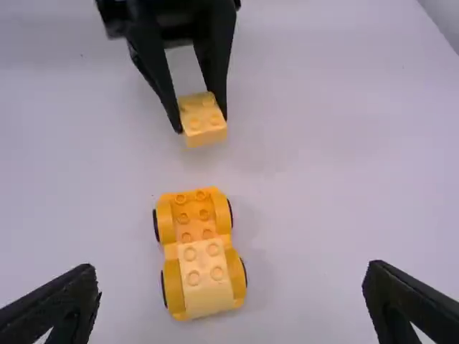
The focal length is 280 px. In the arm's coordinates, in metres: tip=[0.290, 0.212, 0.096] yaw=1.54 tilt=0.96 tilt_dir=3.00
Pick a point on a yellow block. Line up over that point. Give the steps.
Yellow block: at (201, 115)
Where the gripper would land: (209, 302)
Error right in the picture ≈ -0.013 m
Error up in the picture ≈ 0.127 m
Picture right, in the arm's axes = (cos(yaw), sin(yaw)) = (cos(1.54), sin(1.54)) = (0.031, 1.000)
Picture up, in the arm's axes = (-sin(yaw), cos(yaw)) = (-1.000, 0.031)
Move = error right × picture right + error up × picture up = -0.013 × (0.031, 1.000) + 0.127 × (-1.000, 0.031) = (-0.127, -0.009) m
Goal = tip + move = (0.290, 0.212) + (-0.127, -0.009) = (0.163, 0.203) m
Distance to move = √((-0.127)² + (-0.009)²) = 0.127 m
Lined up to begin with (within 0.02 m)? 0.127 ≥ 0.02, so no
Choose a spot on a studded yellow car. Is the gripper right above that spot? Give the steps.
Studded yellow car: at (203, 275)
Where the gripper would land: (209, 302)
Error right in the picture ≈ -0.005 m
Error up in the picture ≈ 0.016 m
Picture right, in the arm's axes = (cos(yaw), sin(yaw)) = (cos(1.54), sin(1.54)) = (0.031, 1.000)
Picture up, in the arm's axes = (-sin(yaw), cos(yaw)) = (-1.000, 0.031)
Move = error right × picture right + error up × picture up = -0.005 × (0.031, 1.000) + 0.016 × (-1.000, 0.031) = (-0.016, -0.005) m
Goal = tip + move = (0.290, 0.212) + (-0.016, -0.005) = (0.274, 0.207) m
Distance to move = √((-0.016)² + (-0.005)²) = 0.017 m
Lined up (within 0.02 m)? 0.017 < 0.02, so yes
